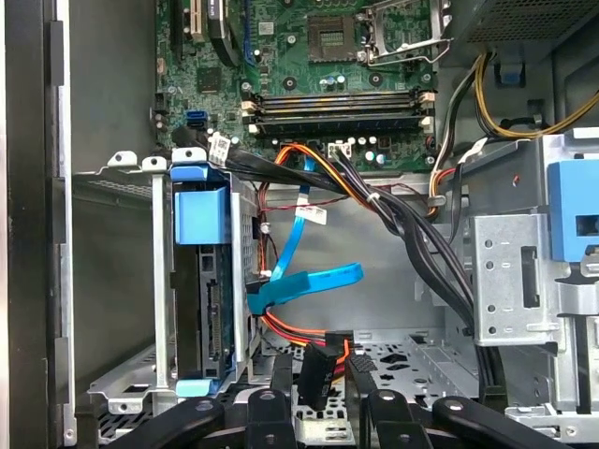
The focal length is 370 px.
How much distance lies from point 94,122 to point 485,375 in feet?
0.880

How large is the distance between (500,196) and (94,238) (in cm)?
25.1

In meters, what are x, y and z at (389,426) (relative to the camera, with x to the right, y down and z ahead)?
(0.024, 0.051, 0.095)

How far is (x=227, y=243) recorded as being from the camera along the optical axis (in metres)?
0.194

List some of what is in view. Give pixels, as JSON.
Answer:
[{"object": "light-blue flat ribbon cable", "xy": [304, 282]}, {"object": "small black cable plug", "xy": [314, 375]}]

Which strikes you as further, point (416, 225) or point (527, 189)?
point (416, 225)

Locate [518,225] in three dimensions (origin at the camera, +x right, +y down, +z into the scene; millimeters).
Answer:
(102, -1, 171)

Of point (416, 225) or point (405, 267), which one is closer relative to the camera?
point (416, 225)

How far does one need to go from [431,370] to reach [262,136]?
0.222 m

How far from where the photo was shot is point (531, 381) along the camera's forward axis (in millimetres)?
186

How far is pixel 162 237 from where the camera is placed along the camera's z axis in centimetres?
18.7

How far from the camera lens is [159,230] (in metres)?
0.187

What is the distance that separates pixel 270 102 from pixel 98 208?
16.2 cm

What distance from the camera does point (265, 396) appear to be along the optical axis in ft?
0.367

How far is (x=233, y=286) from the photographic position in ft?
0.636

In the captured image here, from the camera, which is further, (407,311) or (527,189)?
(407,311)

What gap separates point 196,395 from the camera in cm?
17.4

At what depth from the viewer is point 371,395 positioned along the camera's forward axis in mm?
114
